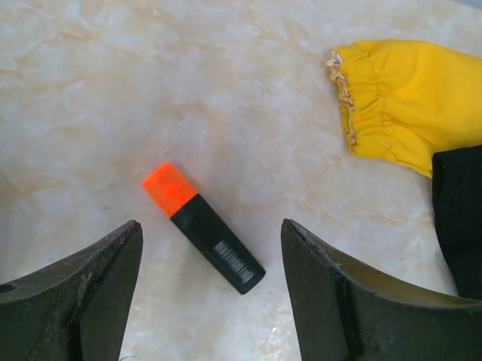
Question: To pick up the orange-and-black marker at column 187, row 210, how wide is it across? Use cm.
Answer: 2.5 cm.

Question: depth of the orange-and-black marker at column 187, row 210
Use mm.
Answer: 223 mm.

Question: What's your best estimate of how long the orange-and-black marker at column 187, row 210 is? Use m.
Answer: 0.105 m.

